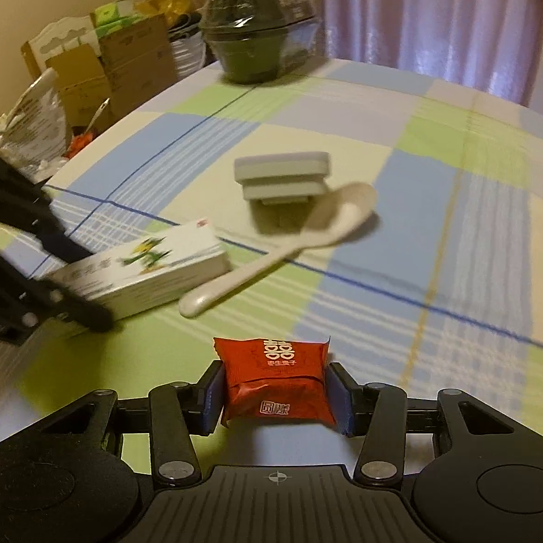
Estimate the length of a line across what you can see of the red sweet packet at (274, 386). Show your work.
True size ≈ 3.3 cm
Opposite edges: (274, 417), (275, 340)
Size in the image = sqrt((275 - 274)^2 + (417 - 340)^2) = 77 px
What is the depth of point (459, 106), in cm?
37.7
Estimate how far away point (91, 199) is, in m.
0.296
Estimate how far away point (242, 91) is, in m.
0.421
